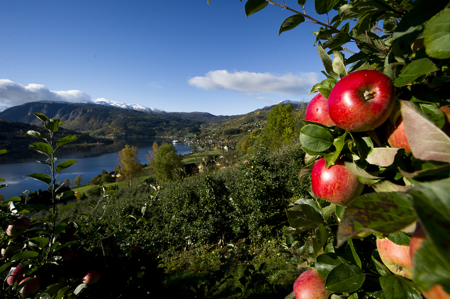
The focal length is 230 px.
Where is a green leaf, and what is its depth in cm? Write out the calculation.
Location: (376, 214)
Endpoints: (339, 225), (411, 204)
Apparent span = sqrt((411 - 339)^2 + (225 - 204)^2) = 75 px
Actual span ≈ 8.0 cm
Depth = focal length * actual span / apparent span = 230 * 8.0 / 75 = 24.5 cm
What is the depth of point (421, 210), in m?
0.183
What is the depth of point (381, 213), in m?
0.250
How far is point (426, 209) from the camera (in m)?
0.184
